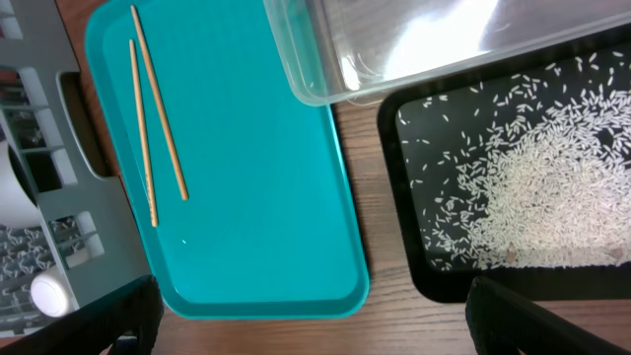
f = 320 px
Only counting the approach direction, the black tray at (596, 282) is forward of the fingertip plane by 5.0 inches.
The black tray at (596, 282) lies to the gripper's right.
To line up with the chopstick at (168, 132), the gripper must shift left.
Distance from the claw tips to the teal tray at (252, 246) is estimated at 11.9 inches.
